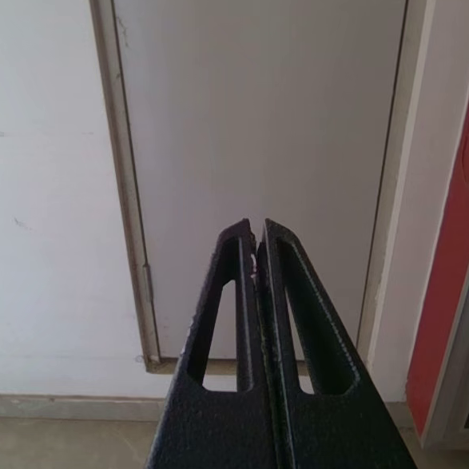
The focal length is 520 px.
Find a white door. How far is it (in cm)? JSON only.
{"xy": [257, 124], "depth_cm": 102.3}
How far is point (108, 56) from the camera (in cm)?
97.5
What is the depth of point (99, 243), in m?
1.176
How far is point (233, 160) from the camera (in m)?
1.070
